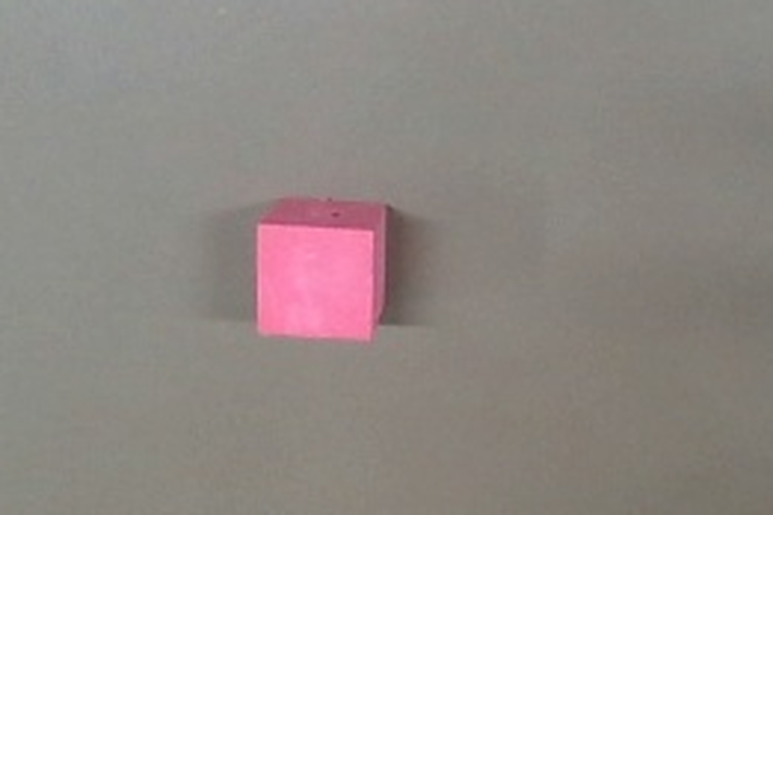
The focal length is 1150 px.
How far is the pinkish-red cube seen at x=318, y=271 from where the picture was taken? The camera is 58.4 cm from the pinkish-red cube seen at x=318, y=271.
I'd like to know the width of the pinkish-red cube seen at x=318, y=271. Probably around 6.6 cm.
